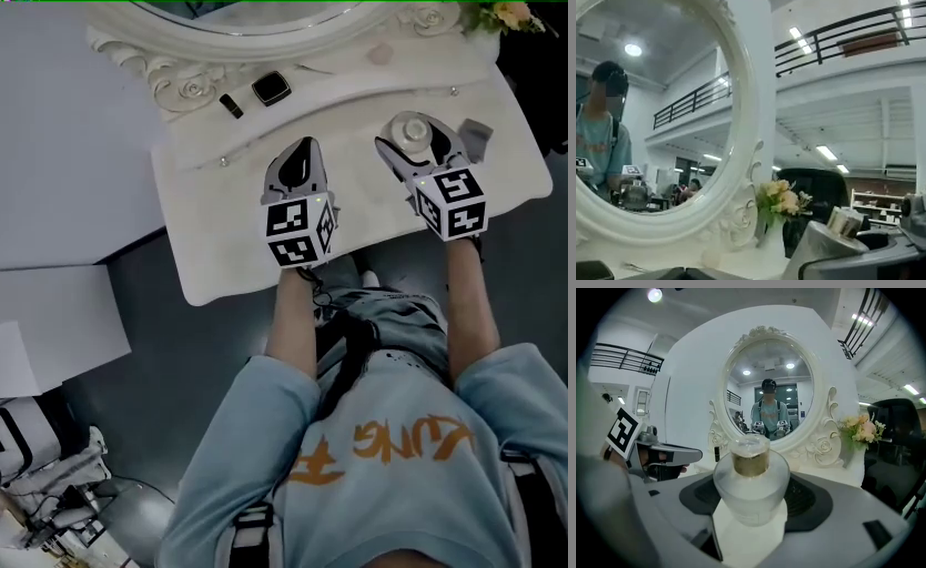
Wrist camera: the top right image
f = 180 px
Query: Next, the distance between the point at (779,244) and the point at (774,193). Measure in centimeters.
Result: 19.7 cm
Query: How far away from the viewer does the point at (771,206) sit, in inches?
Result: 23.2 in
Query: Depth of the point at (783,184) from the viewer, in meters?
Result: 0.632 m
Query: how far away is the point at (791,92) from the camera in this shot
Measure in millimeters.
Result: 2321 mm
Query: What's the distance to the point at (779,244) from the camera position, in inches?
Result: 23.7 in
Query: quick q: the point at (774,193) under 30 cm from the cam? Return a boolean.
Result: False
